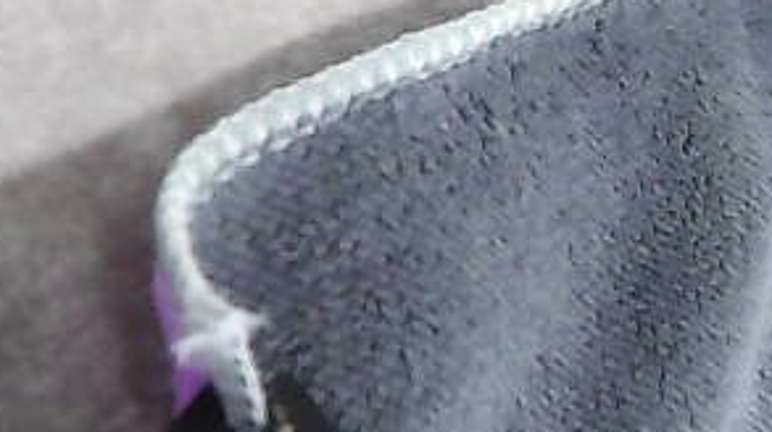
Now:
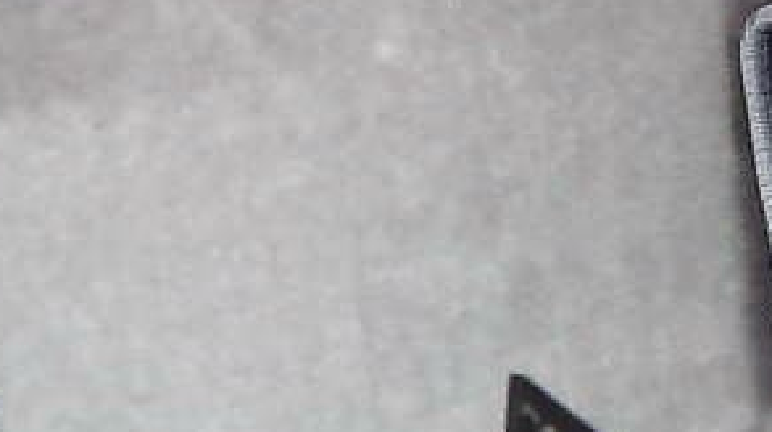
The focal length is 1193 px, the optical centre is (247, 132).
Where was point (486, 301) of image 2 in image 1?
out of view
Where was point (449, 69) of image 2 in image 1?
out of view
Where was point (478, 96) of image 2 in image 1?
out of view
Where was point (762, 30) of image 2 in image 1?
out of view
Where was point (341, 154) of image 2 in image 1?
out of view
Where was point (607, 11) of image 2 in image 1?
out of view
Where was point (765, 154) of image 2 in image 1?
out of view
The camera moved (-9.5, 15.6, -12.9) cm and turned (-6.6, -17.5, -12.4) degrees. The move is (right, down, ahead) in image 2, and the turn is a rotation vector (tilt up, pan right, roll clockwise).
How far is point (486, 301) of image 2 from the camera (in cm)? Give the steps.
Match in image 1: out of view, so can't triangulate
Depth by eye ≈ 25.5 cm
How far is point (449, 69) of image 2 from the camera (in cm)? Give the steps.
Match in image 1: out of view, so can't triangulate
Depth by eye ≈ 24.8 cm
